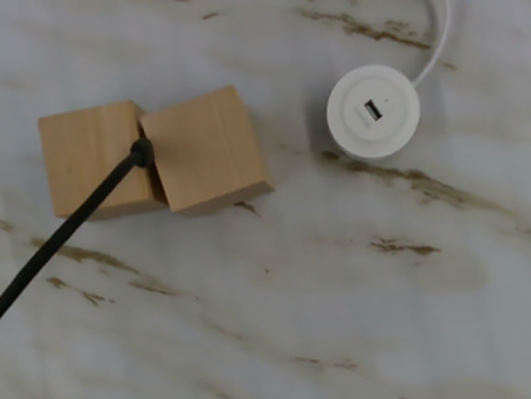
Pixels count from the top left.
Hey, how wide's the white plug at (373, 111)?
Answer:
approx. 5.9 centimetres
